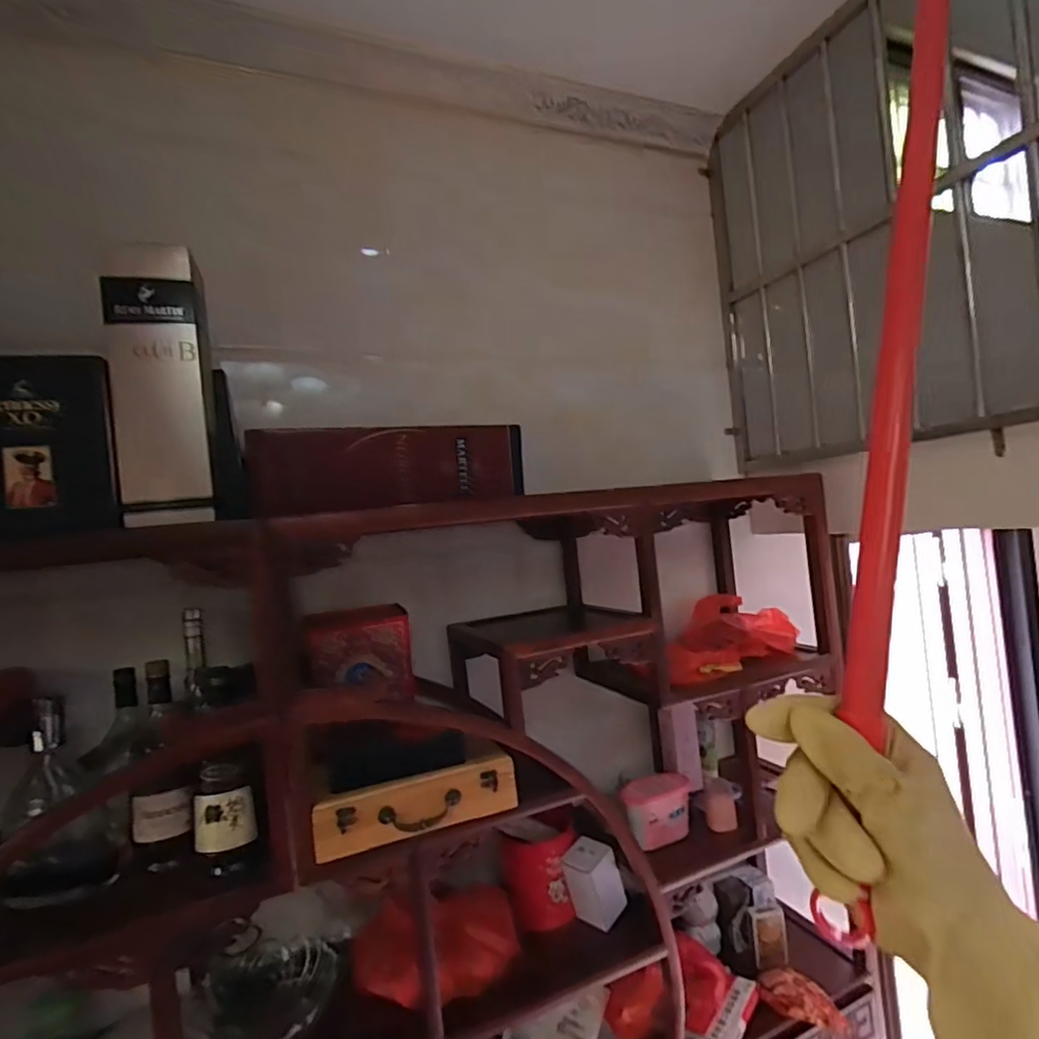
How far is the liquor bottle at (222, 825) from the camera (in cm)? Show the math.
Endpoints: (223, 761), (226, 874)
Actual size ≈ 15.9 cm
Size in pixels = √((226 − 223)² + (874 − 761)²) = 113 px
Focal length ≈ 590 px
Distance from the camera = focal length × actual size / size in pixels = 590 × 15.9 / 113 = 83.0 cm
